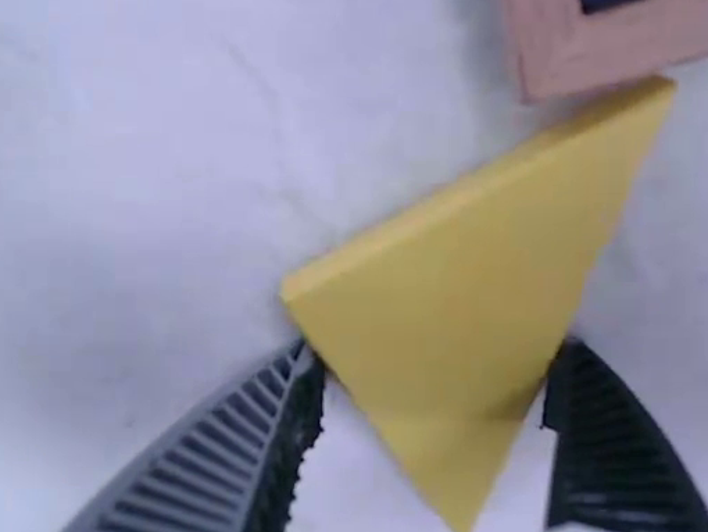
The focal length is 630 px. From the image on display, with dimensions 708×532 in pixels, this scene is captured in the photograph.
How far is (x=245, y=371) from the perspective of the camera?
110 mm

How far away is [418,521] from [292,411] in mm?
54

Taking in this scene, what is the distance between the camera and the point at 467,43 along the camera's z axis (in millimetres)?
93

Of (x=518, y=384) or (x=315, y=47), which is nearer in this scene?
(x=315, y=47)

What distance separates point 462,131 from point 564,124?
0.017 metres

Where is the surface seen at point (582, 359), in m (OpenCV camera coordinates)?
(0.041, 0.017, 0.112)

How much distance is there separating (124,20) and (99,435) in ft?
0.266

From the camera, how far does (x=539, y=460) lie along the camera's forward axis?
0.424 ft

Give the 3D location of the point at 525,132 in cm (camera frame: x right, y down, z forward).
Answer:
(2.8, -2.1, 10.0)

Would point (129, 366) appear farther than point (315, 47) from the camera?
Yes

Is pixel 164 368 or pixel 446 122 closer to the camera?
pixel 446 122

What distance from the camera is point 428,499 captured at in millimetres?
133

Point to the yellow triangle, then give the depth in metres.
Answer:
(471, 327), 0.112 metres

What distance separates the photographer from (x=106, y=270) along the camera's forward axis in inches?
4.42

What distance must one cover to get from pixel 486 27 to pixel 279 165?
3.8 cm

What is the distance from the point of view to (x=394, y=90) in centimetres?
9.6

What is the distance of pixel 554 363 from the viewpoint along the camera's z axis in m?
0.114

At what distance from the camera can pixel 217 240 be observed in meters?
0.109
